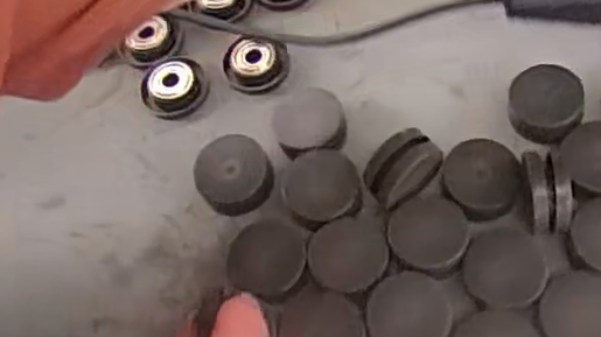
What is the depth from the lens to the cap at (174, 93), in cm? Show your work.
Edge pixels: (140, 89), (208, 89)
Physical span parallel to the image plane: about 3.3 cm
Span in the image = 208 - 140 = 68 px
Focal length: about 760 px
Depth = focal length * physical span / span in the image = 760 * 3.3 / 68 = 36.9 cm
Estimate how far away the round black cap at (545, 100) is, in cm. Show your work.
Edge pixels: (545, 64), (545, 145)
Physical span parallel to the image plane: about 3.6 cm
Span in the image = 145 - 64 = 81 px
Depth = focal length * physical span / span in the image = 760 * 3.6 / 81 = 33.8 cm
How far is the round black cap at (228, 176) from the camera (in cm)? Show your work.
Edge pixels: (233, 134), (233, 217)
Physical span parallel to the image plane: about 3.8 cm
Span in the image = 217 - 134 = 83 px
Depth = focal length * physical span / span in the image = 760 * 3.8 / 83 = 34.8 cm
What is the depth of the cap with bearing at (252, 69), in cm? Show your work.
Edge pixels: (222, 66), (289, 66)
Physical span parallel to the image plane: about 3.3 cm
Span in the image = 289 - 222 = 67 px
Depth = focal length * physical span / span in the image = 760 * 3.3 / 67 = 37.4 cm
